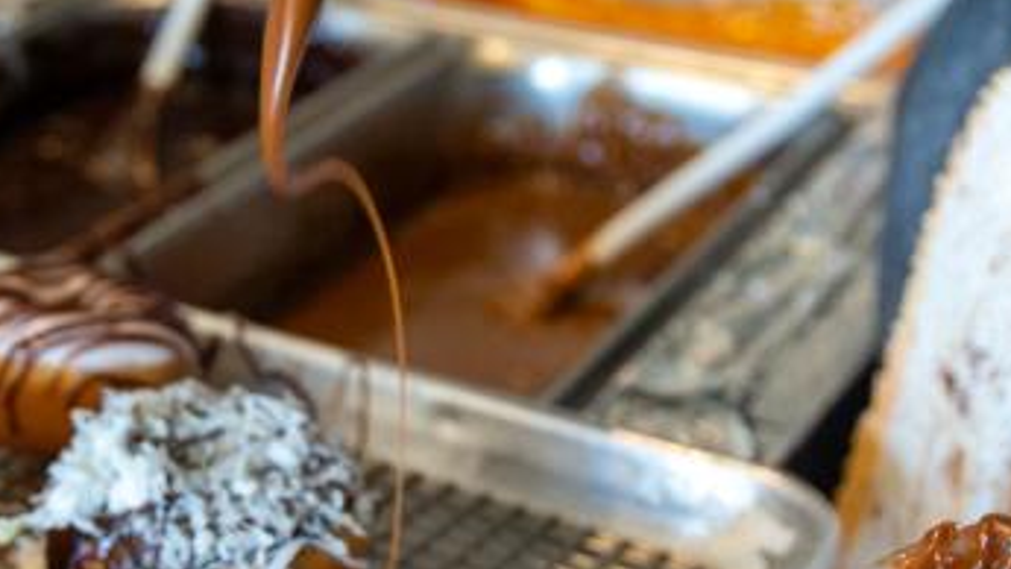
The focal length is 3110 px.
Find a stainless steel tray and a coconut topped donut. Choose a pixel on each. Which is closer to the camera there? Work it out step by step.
Stainless steel tray: at (417, 159), depth ≈ 109.6 cm
Coconut topped donut: at (194, 503), depth ≈ 73.4 cm
Comparison: 73.4 < 109.6
Answer: coconut topped donut
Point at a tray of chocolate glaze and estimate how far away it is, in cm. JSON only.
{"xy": [484, 212], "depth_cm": 108.0}
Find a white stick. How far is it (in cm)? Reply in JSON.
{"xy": [775, 118], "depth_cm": 100.4}
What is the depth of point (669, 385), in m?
0.879
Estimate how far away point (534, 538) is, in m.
0.787
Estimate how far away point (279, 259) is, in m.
1.003
